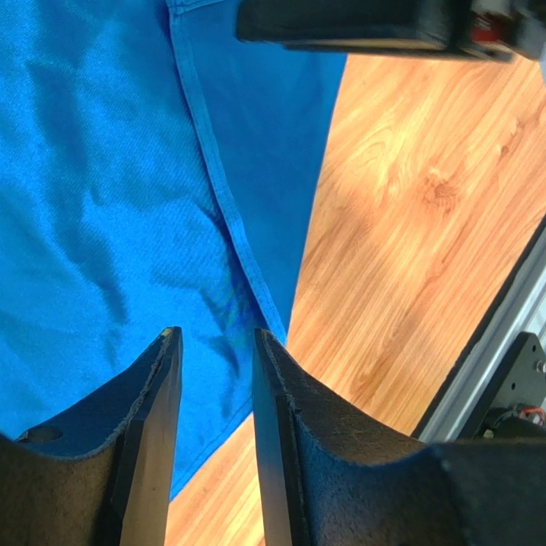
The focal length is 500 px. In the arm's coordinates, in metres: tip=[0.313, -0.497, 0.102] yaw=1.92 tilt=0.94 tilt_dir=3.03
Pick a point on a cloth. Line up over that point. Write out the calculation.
Cloth: pixel (24, 166)
Going straight down, the gripper lands at: (117, 309)
Error right in the image ~ -0.039 m
Error up in the image ~ 0.060 m
Image right, in the arm's axes = (cos(yaw), sin(yaw)) = (cos(1.92), sin(1.92)) = (-0.342, 0.940)
Image up, in the arm's axes = (-sin(yaw), cos(yaw)) = (-0.940, -0.342)
Move = error right * image right + error up * image up = -0.039 * (-0.342, 0.940) + 0.060 * (-0.940, -0.342) = (-0.043, -0.057) m
Goal = tip + move = (0.313, -0.497) + (-0.043, -0.057) = (0.270, -0.554) m
Distance to move = sqrt((-0.043)**2 + (-0.057)**2) = 0.071 m
Lined up already (within 0.02 m)? 0.071 >= 0.02, so no
